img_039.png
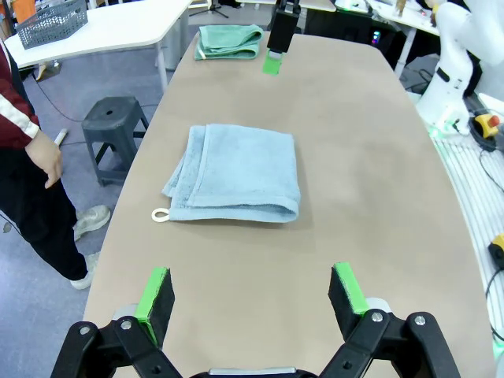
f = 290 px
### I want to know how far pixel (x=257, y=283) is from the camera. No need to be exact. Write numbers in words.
thirty-five centimetres

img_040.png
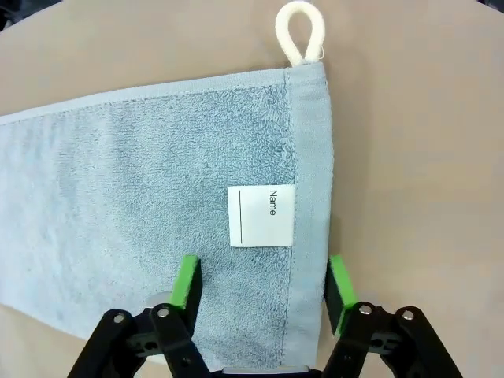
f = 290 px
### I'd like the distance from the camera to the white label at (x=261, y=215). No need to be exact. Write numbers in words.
fourteen centimetres

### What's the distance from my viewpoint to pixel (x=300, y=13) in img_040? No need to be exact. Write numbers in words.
thirteen centimetres

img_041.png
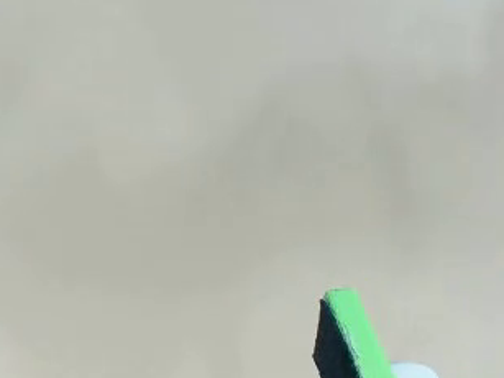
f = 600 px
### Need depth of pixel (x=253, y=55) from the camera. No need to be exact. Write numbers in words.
fifty centimetres

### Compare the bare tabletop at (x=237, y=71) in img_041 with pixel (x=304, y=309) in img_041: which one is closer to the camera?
pixel (x=304, y=309) in img_041

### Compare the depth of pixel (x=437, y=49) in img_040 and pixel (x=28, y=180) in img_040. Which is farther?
pixel (x=28, y=180) in img_040

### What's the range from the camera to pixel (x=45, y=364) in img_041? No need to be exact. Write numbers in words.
thirty-three centimetres

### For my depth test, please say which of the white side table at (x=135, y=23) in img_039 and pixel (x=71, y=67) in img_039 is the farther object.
pixel (x=71, y=67) in img_039

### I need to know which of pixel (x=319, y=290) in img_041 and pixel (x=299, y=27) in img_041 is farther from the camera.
pixel (x=299, y=27) in img_041

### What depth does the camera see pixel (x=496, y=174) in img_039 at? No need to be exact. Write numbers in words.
sixty-nine centimetres

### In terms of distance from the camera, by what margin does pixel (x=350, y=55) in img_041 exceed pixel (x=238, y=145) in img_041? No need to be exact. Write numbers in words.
seven centimetres

